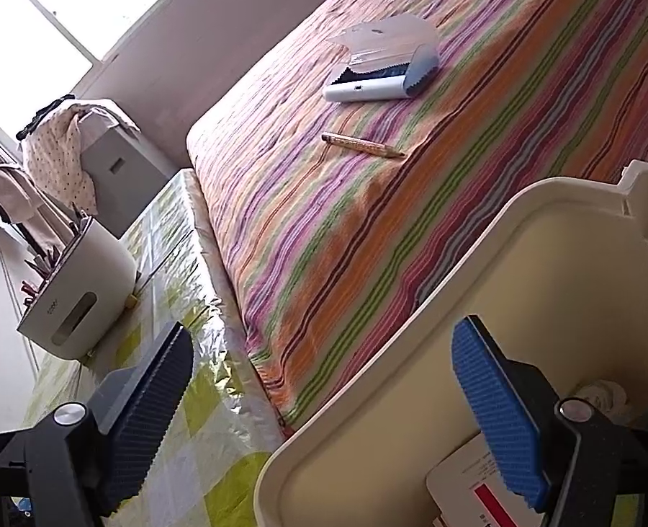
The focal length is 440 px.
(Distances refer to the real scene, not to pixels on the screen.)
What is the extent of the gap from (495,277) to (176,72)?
2.704m

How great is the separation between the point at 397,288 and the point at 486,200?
0.092 metres

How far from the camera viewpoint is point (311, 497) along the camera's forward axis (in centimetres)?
19.8

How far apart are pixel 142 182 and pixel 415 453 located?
2161mm

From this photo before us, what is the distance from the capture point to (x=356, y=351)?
0.969 feet

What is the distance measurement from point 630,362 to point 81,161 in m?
2.260

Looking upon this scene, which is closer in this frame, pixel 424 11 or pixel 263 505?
pixel 263 505

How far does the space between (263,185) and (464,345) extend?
39.9 cm

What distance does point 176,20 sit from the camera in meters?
2.325

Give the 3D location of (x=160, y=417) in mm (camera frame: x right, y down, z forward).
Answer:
(-38, 37, 96)

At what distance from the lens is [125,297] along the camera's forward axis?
0.585 metres

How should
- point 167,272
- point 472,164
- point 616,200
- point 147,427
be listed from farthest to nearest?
point 167,272, point 472,164, point 616,200, point 147,427

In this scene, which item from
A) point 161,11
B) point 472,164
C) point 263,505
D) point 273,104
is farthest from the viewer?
point 161,11

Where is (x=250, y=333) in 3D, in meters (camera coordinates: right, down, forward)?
(-0.062, 0.059, 0.368)

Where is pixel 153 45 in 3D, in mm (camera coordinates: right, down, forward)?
(-1060, -1311, 2331)

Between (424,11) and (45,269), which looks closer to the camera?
(424,11)

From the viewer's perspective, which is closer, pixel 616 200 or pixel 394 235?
pixel 616 200

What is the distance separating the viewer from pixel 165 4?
226.7 centimetres

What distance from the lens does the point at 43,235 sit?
1.607 metres

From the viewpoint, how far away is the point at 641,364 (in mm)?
217

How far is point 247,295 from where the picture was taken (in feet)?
1.270

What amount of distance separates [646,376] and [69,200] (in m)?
2.244

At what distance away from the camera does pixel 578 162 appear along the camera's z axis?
1.073 feet
